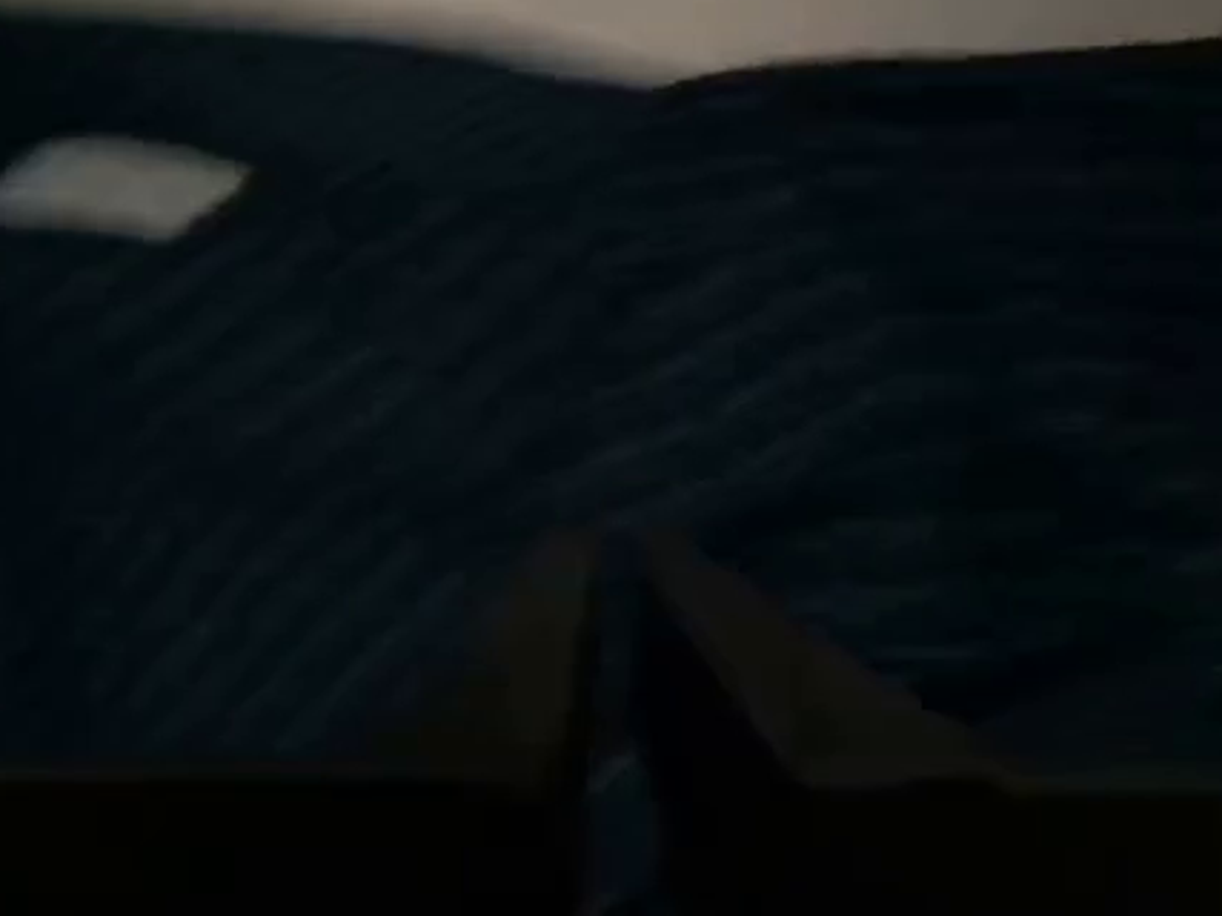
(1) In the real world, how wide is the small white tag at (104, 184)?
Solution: The estimated width of the small white tag at (104, 184) is 3 cm.
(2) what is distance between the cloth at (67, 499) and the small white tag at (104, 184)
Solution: The cloth at (67, 499) and the small white tag at (104, 184) are 11 cm apart.
